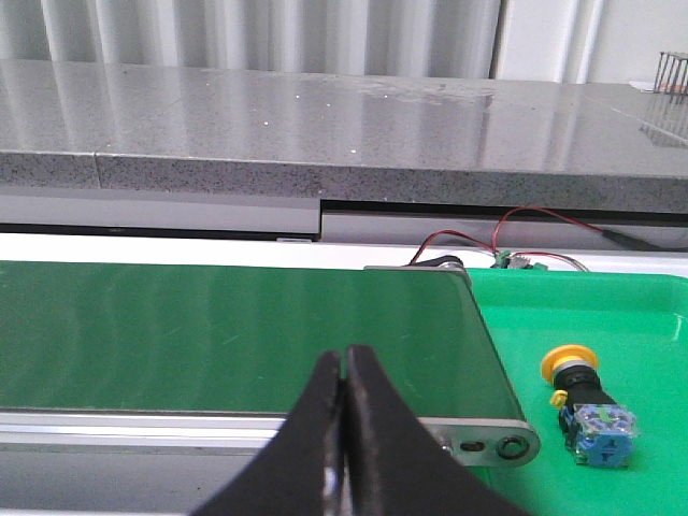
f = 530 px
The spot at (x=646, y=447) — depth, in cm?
33.7 cm
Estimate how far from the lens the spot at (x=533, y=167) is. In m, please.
0.556 m
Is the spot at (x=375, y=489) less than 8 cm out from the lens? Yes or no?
yes
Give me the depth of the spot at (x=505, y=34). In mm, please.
1096 mm
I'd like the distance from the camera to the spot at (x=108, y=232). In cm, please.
58.7 cm
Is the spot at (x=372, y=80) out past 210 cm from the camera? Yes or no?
no
